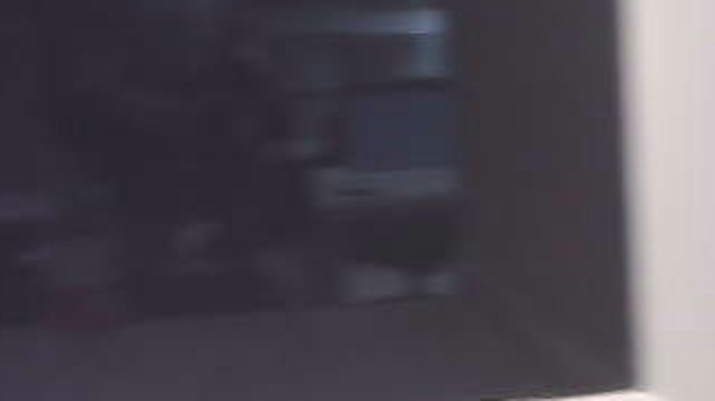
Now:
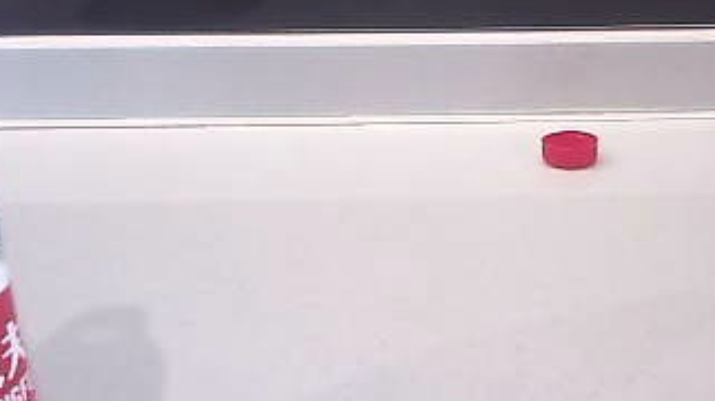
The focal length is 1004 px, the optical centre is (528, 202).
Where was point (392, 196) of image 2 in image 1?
out of view
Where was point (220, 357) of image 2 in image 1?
out of view
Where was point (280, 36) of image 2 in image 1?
out of view
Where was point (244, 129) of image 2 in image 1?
out of view
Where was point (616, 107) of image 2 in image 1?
out of view
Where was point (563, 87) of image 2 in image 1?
out of view
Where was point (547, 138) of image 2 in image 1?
out of view
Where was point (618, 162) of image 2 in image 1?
out of view
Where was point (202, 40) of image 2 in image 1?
out of view
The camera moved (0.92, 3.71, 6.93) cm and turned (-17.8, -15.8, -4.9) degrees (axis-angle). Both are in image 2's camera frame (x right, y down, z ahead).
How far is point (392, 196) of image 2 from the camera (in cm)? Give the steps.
Same point in image 1: out of view, so can't triangulate
Depth by eye ≈ 52.6 cm
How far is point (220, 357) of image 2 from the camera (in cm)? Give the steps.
Same point in image 1: out of view, so can't triangulate
Depth by eye ≈ 38.0 cm
